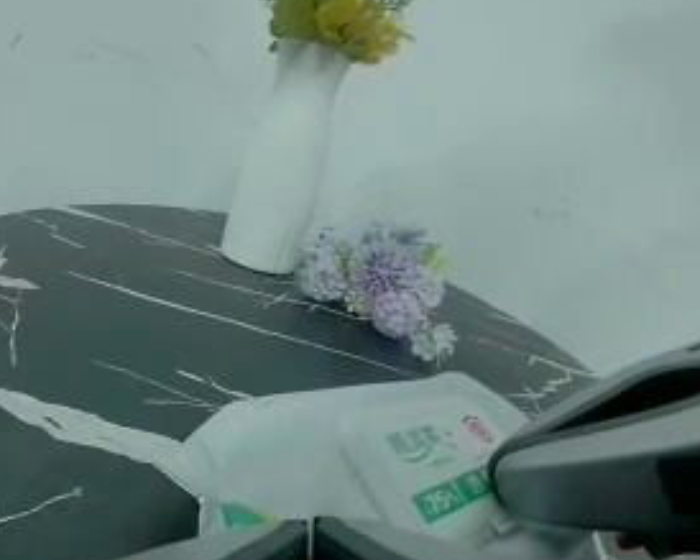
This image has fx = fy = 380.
[request] Give me the range from the camera to pixel column 422, row 433. Measure in mm.
[reply] 143 mm
[request] Give me the range from the camera to pixel column 292, row 239. Measure in mm.
[reply] 417 mm
[request] Give me the range from the camera to pixel column 660, row 428. Measure in mm.
[reply] 94 mm
